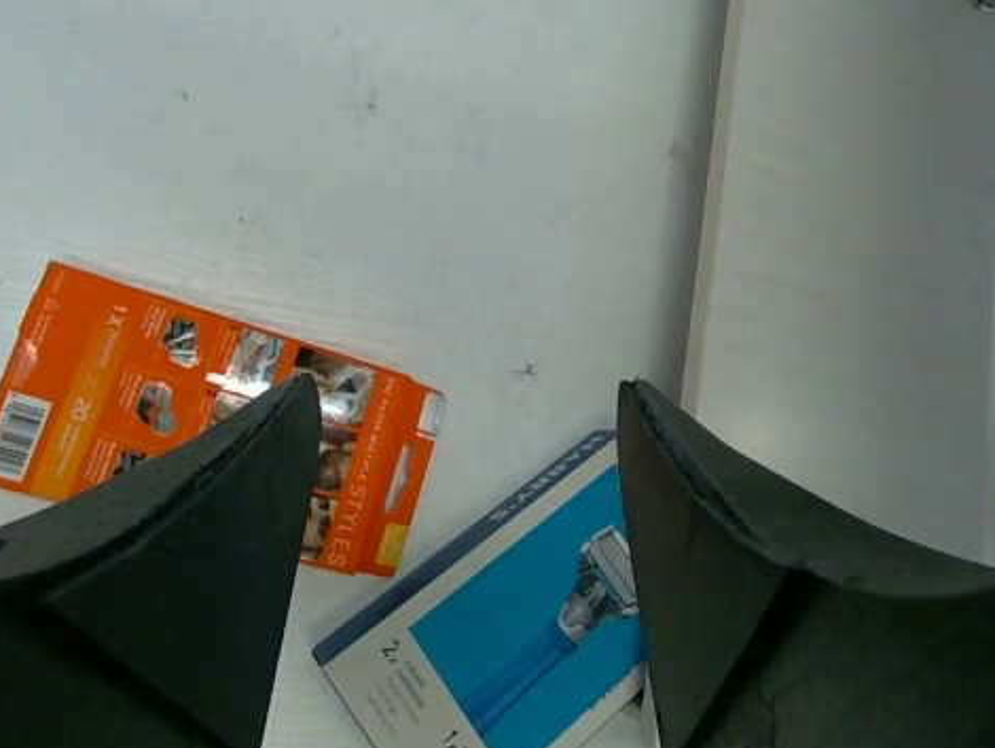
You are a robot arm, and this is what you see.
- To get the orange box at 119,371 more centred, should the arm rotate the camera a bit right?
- no
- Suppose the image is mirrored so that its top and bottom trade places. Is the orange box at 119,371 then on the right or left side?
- left
